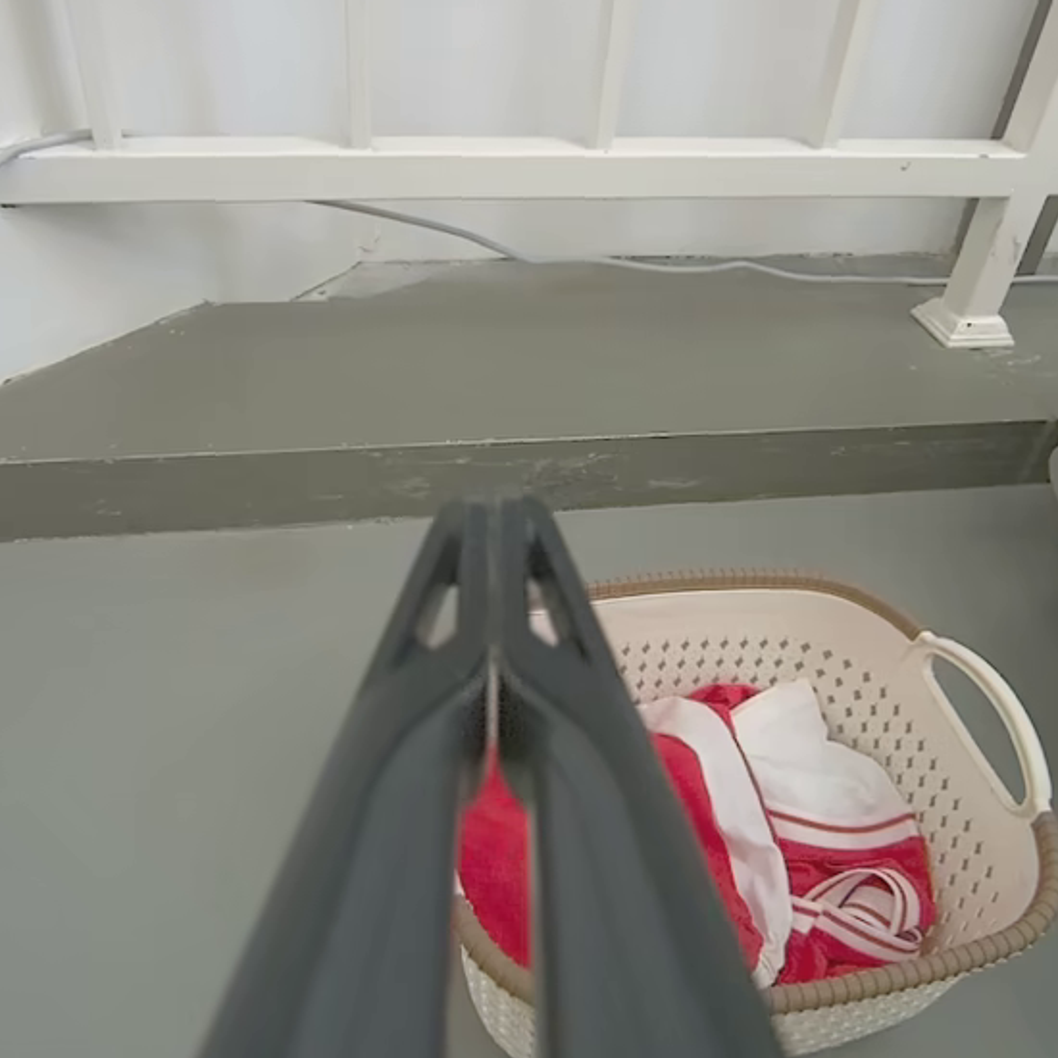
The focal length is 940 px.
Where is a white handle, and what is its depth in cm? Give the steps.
Pixel: (928, 647)
Opposite edges: (933, 634), (1047, 807)
Size in the image = sqrt((1047 - 933)^2 + (807 - 634)^2) = 207 px
Physical size ≈ 10.1 cm
Distance = focal length * physical size / size in the image = 940 * 10.1 / 207 = 45.9 cm
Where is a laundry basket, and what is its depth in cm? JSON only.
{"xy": [705, 628], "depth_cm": 56.1}
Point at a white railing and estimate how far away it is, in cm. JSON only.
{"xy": [1039, 166], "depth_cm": 81.1}
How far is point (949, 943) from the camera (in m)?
0.47
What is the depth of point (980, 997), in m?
0.49
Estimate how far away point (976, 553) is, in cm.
77.1
